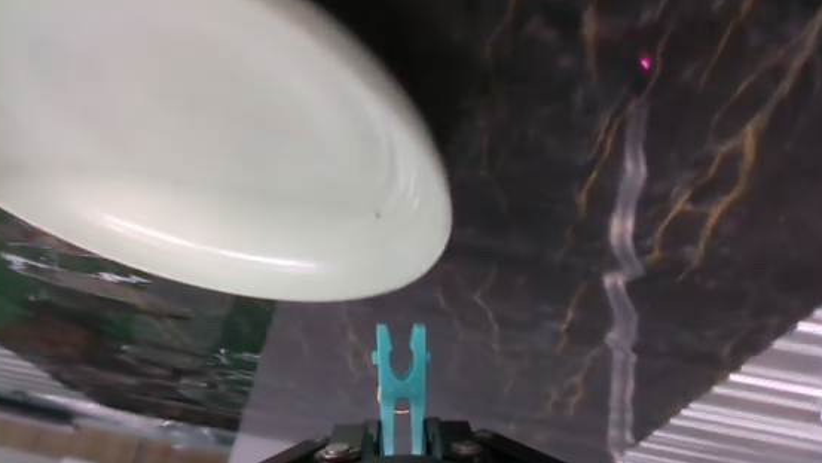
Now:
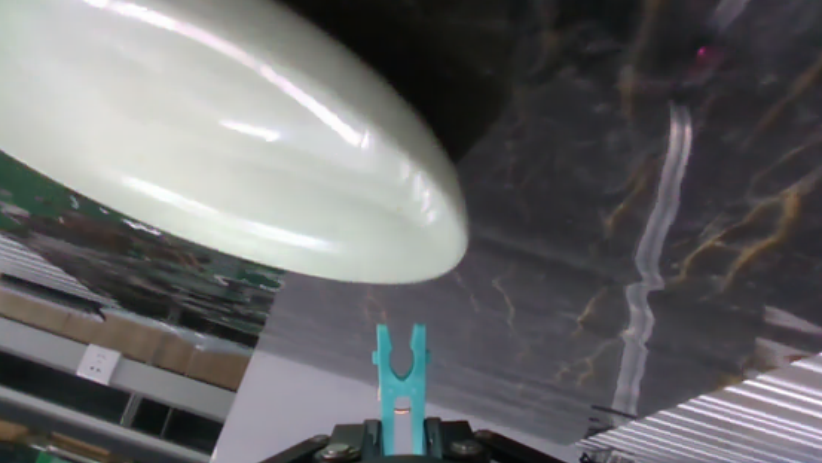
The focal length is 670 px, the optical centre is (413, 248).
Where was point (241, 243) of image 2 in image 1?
[222, 274]
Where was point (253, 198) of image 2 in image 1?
[231, 226]
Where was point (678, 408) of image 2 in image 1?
[672, 425]
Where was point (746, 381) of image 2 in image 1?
[733, 376]
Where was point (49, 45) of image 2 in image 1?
[26, 73]
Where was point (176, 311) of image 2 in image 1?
[149, 398]
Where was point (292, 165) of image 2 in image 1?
[269, 181]
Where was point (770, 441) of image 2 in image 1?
[766, 450]
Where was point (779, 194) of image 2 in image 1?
[738, 135]
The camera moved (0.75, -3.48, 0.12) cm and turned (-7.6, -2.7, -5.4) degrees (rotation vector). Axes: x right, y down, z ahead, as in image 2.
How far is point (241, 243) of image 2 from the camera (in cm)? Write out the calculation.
Match in image 1: (222, 274)
Lens distortion: small
Corrected for the turn = (222, 274) rotated by (7.6, 2.7, 5.4) degrees = (257, 169)
Disparity in y = 169 - 243 = -74 px
Pixels from centre = 169 - 248 = -79 px
Depth = (focal length * move down - pixels from centre * move ahead) / disparity = (670 * (-3.48) - (-79) * 0.12) / (-74) = (-2331.6 - (-9.48)) / (-74) = -2322.12 / (-74) = 31.4 cm
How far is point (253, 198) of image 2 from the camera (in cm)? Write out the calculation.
Match in image 1: (231, 226)
Lens distortion: small
Corrected for the turn = (231, 226) rotated by (7.6, 2.7, 5.4) degrees = (269, 121)
Disparity in y = 121 - 198 = -77 px
Pixels from centre = 121 - 248 = -127 px
Depth = (focal length * move down - pixels from centre * move ahead) / disparity = (670 * (-3.48) - (-127) * 0.12) / (-77) = (-2331.6 - (-15.24)) / (-77) = -2316.36 / (-77) = 30.1 cm
